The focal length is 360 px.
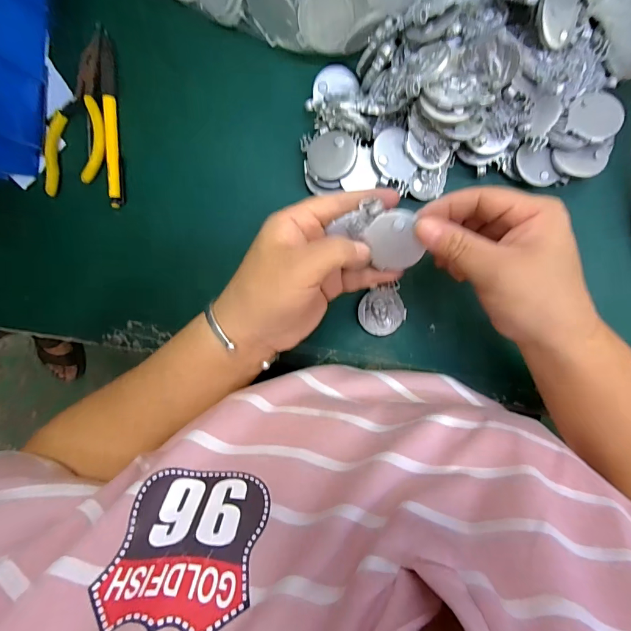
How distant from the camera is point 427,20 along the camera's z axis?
24.6 centimetres

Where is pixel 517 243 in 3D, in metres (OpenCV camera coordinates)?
(0.113, -0.041, 0.195)

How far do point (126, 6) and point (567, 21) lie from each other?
34.2 cm

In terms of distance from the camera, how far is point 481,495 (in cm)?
18.4

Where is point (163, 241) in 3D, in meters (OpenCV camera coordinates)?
(-0.133, -0.067, 0.324)

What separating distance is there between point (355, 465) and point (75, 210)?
0.313 m

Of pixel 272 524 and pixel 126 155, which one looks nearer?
pixel 272 524

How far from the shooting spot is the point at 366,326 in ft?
1.027

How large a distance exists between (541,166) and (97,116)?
365 millimetres

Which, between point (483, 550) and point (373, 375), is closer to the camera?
point (483, 550)

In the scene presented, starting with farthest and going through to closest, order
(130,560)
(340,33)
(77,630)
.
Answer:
(340,33) → (130,560) → (77,630)

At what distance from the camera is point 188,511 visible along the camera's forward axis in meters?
0.166

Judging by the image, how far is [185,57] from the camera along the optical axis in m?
0.301

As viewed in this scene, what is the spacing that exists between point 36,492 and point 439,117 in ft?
1.031

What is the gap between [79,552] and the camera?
14.7 centimetres

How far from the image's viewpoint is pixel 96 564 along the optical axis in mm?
145

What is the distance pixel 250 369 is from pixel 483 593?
16.2cm

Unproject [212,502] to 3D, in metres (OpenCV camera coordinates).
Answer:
(-0.045, 0.081, 0.169)

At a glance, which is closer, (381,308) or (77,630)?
(77,630)

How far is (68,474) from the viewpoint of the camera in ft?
0.736

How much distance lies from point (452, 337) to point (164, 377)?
231 millimetres

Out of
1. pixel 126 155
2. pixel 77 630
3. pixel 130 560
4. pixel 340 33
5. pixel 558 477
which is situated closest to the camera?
pixel 77 630

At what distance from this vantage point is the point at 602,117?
10.21 inches
